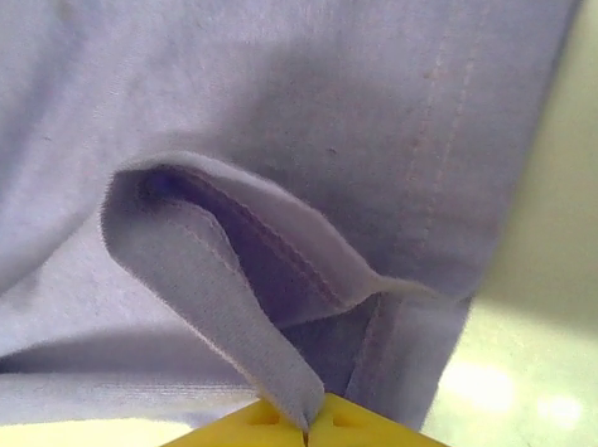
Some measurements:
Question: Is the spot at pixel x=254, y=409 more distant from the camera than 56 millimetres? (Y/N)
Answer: Y

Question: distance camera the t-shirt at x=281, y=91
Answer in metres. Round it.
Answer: 0.12 metres

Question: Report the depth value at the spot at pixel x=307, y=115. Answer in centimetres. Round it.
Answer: 12 centimetres

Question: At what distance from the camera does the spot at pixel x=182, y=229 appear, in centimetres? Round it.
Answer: 11 centimetres

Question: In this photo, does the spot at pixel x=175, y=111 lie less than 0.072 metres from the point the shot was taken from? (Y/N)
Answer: N

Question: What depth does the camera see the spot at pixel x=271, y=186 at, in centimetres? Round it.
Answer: 11 centimetres

